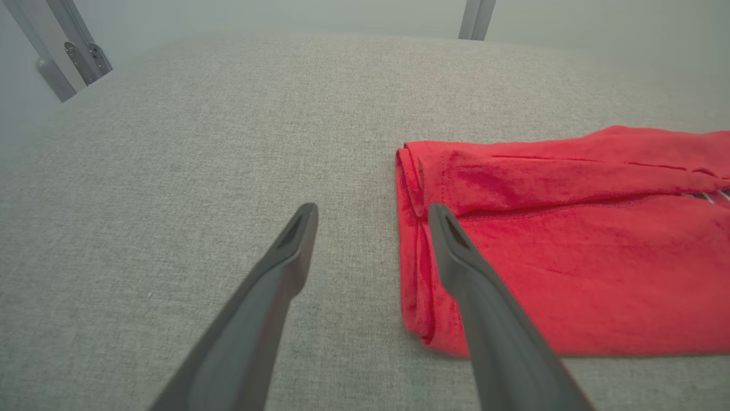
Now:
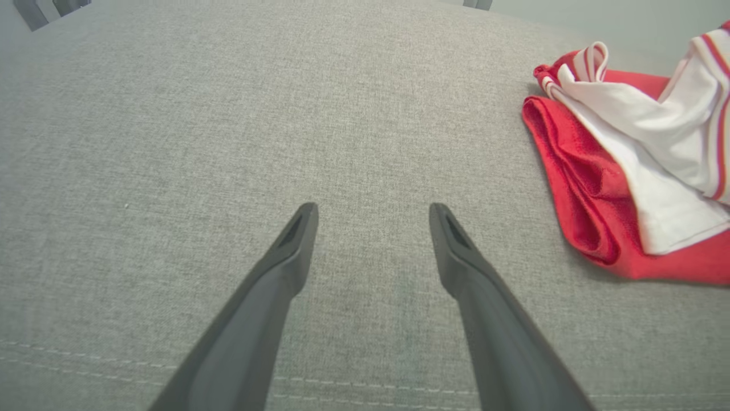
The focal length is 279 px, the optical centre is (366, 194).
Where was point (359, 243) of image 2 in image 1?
[378, 318]
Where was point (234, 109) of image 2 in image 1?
[247, 183]
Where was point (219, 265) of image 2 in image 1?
hidden
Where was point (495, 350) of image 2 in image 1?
on the gripper
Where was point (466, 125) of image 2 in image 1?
hidden
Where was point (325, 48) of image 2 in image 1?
[330, 106]
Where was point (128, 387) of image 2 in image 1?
out of view
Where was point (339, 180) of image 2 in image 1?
[352, 250]
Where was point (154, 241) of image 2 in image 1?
[179, 330]
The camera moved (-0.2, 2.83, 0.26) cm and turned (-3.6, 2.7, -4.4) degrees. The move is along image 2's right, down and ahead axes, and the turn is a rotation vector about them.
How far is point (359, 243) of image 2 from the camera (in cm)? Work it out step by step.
In image 1: (378, 318)
Lens distortion: small
With the camera's turn undone = (378, 318) rotated by (3.6, -2.7, 4.4) degrees = (356, 298)
Parallax in y = 298 - 243 = 55 px
Pixels from centre = 298 - 194 = 104 px
Depth = (focal length · move down - pixels from centre · move ahead) / parallax = (279 · 2.83 - 104 · 0.26) / 55 = (789.57 - 27.04) / 55 = 762.53 / 55 = 13.9 cm
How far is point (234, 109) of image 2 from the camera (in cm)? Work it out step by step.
In image 1: (247, 183)
Lens distortion: small
With the camera's turn undone = (247, 183) rotated by (3.6, -2.7, 4.4) degrees = (232, 155)
Parallax in y = 155 - 109 = 46 px
Pixels from centre = 155 - 194 = -39 px
Depth = (focal length · move down - pixels from centre · move ahead) / parallax = (279 · 2.83 - (-39) · 0.26) / 46 = (789.57 - (-10.14)) / 46 = 799.71 / 46 = 17.4 cm
